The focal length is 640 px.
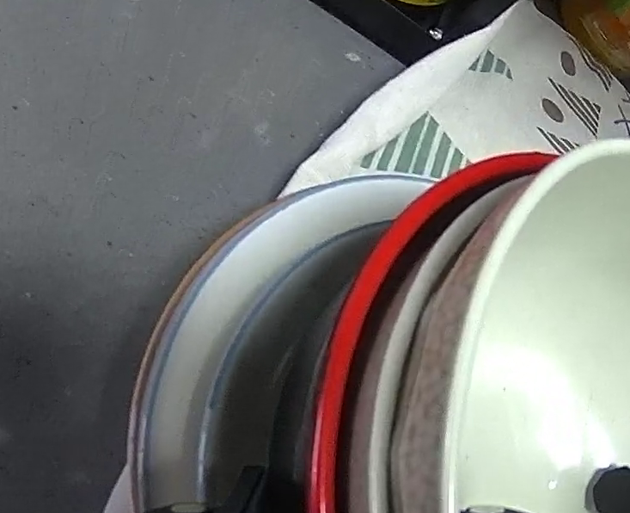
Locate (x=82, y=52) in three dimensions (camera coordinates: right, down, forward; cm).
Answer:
(-9.2, -8.3, 23.4)

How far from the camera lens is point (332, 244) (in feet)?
0.662

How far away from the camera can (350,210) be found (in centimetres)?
21.2

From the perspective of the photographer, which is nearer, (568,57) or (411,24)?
(411,24)

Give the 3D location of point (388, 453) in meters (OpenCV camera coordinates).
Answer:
(0.013, 0.034, 0.108)

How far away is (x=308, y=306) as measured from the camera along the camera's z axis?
189 millimetres

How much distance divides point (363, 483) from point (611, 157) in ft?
0.315

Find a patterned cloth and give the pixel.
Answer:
[434, 118]

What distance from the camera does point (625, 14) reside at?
0.360 metres

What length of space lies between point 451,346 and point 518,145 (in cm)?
25.1

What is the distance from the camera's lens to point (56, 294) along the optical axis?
0.204m

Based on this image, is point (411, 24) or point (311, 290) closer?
point (311, 290)

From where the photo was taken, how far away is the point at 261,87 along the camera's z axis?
0.267m

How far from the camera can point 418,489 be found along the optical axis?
99 millimetres

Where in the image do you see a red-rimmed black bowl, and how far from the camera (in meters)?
(332, 409), 0.115 meters

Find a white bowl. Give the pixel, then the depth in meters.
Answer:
(622,342), 0.196 meters

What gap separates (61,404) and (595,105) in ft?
1.166

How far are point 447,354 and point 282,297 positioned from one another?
0.286 ft

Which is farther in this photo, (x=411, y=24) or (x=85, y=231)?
(x=411, y=24)

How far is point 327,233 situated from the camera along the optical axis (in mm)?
204
